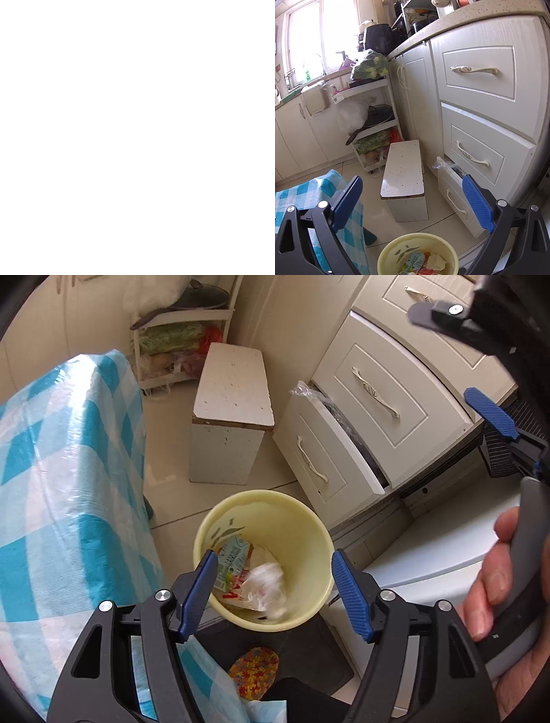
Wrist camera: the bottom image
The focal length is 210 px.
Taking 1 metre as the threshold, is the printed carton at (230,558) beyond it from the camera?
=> No.
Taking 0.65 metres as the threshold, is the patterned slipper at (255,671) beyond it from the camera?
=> No.
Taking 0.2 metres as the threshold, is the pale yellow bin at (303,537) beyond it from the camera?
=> Yes.
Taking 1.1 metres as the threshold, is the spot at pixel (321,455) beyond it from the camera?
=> No.
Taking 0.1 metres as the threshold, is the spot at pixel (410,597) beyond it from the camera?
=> Yes.
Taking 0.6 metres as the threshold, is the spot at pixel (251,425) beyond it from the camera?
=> No.
